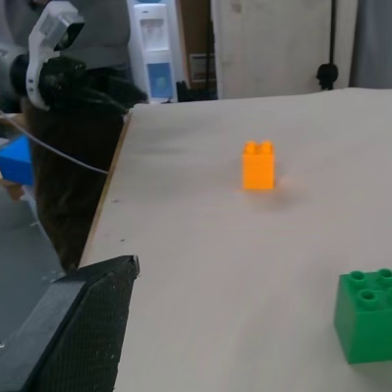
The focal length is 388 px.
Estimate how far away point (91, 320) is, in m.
0.072
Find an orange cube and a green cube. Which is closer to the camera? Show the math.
Orange cube: pixel (259, 164), depth ≈ 38.0 cm
Green cube: pixel (373, 315), depth ≈ 19.8 cm
Depths: 19.8 < 38.0
Answer: green cube
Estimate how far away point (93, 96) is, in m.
0.474
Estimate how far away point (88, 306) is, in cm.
7.2
